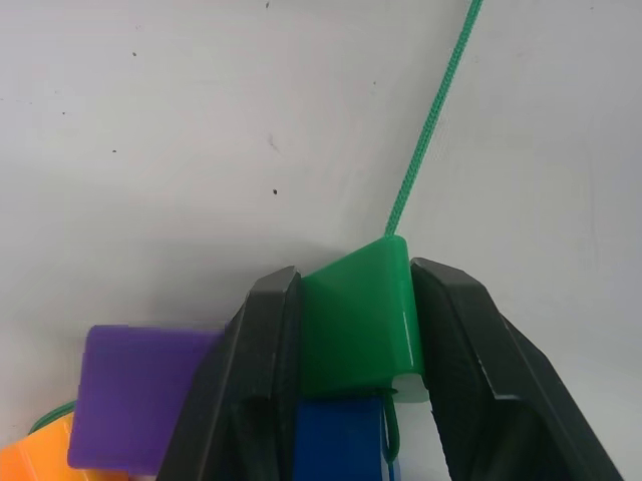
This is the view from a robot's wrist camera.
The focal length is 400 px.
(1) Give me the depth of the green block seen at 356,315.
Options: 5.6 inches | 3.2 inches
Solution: 3.2 inches
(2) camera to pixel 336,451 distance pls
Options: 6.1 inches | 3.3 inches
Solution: 3.3 inches
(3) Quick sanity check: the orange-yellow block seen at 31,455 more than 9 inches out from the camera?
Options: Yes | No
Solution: No
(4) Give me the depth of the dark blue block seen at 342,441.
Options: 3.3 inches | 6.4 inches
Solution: 3.3 inches
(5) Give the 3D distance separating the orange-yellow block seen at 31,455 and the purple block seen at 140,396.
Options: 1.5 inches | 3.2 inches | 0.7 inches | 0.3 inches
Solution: 1.5 inches
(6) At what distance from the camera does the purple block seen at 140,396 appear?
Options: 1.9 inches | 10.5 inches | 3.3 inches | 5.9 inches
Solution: 3.3 inches
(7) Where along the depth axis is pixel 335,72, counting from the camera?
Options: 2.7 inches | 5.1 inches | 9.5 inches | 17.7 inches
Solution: 5.1 inches
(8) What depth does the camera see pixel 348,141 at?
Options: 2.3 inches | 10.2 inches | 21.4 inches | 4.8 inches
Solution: 4.8 inches
